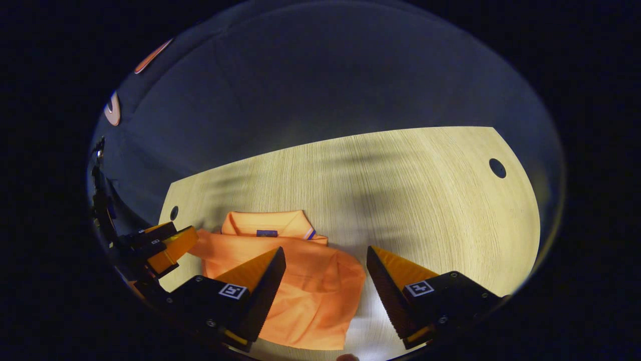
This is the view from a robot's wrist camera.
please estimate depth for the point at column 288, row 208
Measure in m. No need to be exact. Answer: Roughly 0.26 meters
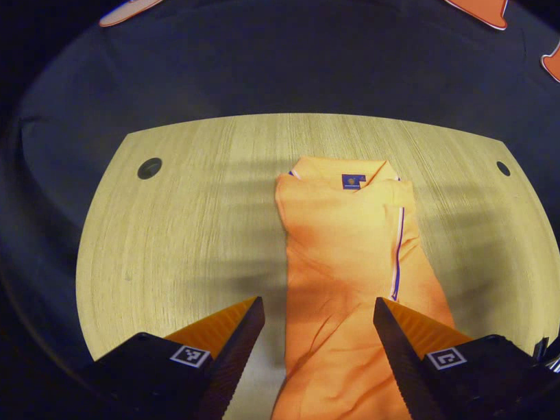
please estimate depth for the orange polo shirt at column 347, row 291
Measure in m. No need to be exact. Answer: Roughly 0.25 meters
